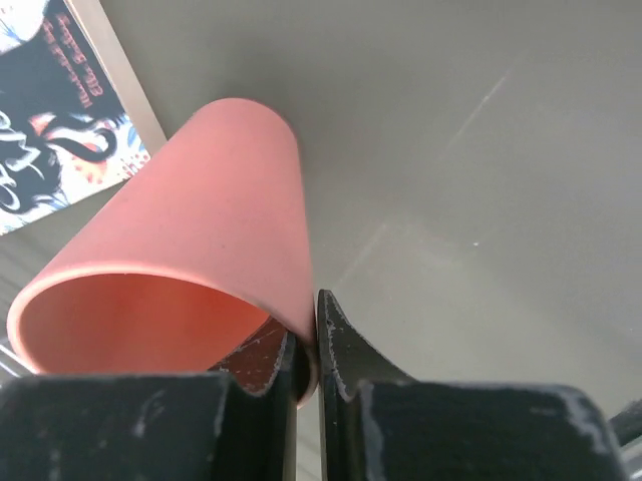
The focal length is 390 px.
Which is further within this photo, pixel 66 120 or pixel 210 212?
pixel 66 120

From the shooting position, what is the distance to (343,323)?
0.107 m

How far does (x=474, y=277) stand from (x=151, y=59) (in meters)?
0.219

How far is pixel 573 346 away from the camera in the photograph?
0.223m

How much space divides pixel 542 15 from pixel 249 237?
164 millimetres

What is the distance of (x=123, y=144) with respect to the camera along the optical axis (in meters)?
0.217

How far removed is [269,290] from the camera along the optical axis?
0.102 m

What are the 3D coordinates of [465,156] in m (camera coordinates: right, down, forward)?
(0.074, -0.044, 0.199)

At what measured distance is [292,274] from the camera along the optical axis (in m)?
0.116

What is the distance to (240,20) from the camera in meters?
0.200

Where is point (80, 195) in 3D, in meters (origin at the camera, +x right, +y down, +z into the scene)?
(-0.147, -0.029, 0.238)

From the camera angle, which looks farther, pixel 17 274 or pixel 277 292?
pixel 17 274

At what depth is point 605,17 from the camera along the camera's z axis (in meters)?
0.166

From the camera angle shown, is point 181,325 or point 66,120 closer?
point 181,325

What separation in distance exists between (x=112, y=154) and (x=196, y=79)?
64 millimetres

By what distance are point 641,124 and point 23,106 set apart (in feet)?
1.045

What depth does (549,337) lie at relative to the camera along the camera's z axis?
8.83 inches

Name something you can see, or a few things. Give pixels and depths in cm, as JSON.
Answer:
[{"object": "tall pink cup", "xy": [192, 261], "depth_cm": 9.4}]
